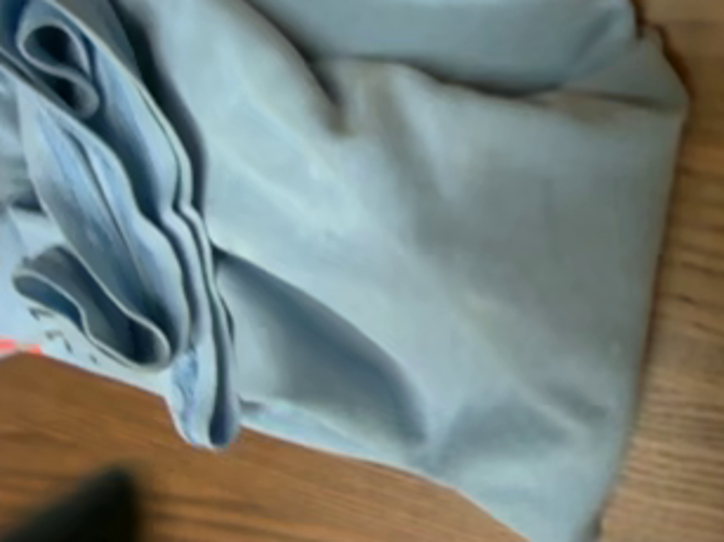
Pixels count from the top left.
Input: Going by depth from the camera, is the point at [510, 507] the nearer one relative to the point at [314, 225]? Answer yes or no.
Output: no
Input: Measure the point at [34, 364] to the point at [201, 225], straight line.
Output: 14.1 centimetres
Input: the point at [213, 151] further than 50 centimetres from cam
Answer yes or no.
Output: no
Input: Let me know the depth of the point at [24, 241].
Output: 25.6 centimetres
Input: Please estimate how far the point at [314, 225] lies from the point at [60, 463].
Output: 19.0 centimetres
